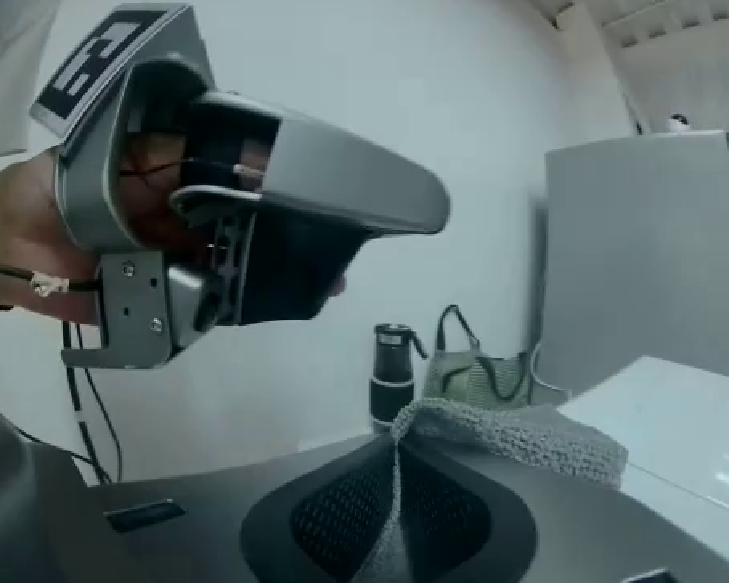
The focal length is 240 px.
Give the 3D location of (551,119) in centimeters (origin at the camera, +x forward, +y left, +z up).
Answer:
(102.8, -106.8, 105.3)

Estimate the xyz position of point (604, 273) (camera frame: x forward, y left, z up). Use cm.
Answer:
(60.8, -82.5, 7.5)

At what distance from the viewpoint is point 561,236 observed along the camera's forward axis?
749mm

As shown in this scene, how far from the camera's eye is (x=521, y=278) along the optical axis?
0.99 metres

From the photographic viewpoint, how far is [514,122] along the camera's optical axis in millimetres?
942

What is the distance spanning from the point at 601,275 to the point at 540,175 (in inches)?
26.38

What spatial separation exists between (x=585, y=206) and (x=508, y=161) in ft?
1.40

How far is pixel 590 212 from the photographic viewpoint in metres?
0.64

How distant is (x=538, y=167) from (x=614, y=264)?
0.69m

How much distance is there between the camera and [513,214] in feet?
3.13

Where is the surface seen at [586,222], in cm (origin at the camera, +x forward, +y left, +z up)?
(65.7, -79.5, 26.7)

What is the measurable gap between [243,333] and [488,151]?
116.3 centimetres

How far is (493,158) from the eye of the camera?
0.91 metres

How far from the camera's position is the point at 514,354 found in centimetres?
100.7

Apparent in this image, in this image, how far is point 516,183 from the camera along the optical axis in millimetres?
953

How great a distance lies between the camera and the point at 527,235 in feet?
3.23
